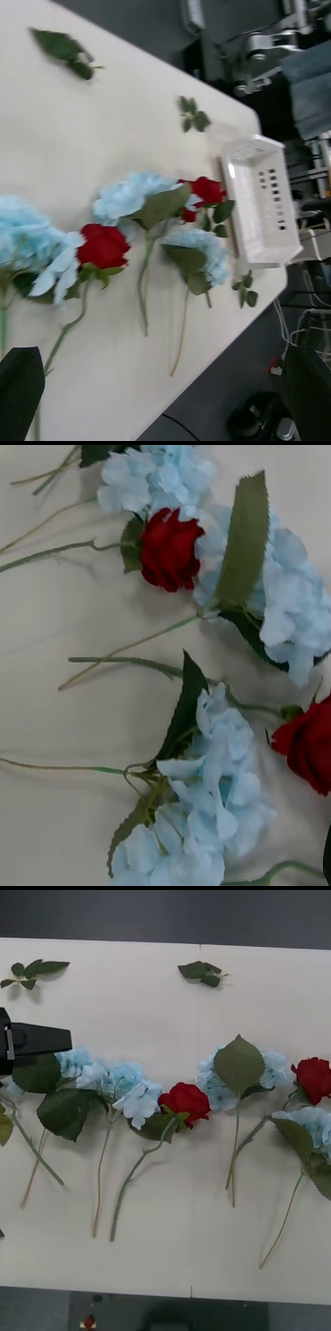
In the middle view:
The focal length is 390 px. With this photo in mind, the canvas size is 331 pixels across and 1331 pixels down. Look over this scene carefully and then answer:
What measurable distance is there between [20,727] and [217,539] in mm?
296

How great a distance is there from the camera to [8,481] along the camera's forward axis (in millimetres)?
596

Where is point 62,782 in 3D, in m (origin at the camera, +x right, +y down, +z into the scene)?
(-0.102, 0.115, 0.391)

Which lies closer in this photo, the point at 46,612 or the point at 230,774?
the point at 230,774

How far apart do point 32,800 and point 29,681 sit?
0.128 metres

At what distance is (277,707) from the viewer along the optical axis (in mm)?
370

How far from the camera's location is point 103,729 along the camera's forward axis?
0.402m

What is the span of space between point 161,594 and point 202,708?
0.594 feet

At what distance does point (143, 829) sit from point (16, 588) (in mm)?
351

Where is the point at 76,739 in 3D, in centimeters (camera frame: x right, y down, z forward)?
(-9.1, 7.5, 40.4)

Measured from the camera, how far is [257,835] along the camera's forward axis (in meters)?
0.296

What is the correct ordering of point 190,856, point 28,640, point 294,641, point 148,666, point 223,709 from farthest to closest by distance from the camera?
point 28,640 > point 148,666 > point 223,709 > point 294,641 > point 190,856

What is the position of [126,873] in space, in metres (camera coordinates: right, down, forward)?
(-0.028, 0.148, 0.289)

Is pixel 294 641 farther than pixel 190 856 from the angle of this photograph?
Yes

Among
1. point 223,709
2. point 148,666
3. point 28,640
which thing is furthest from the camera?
point 28,640

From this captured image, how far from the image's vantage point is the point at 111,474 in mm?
419

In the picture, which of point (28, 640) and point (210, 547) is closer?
point (210, 547)

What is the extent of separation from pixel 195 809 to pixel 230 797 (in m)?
0.034

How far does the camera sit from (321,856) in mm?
322

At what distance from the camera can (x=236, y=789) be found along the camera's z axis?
0.304 m

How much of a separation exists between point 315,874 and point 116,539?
1.345 feet

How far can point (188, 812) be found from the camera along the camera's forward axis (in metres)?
0.293

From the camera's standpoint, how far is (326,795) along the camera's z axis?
31.5 cm
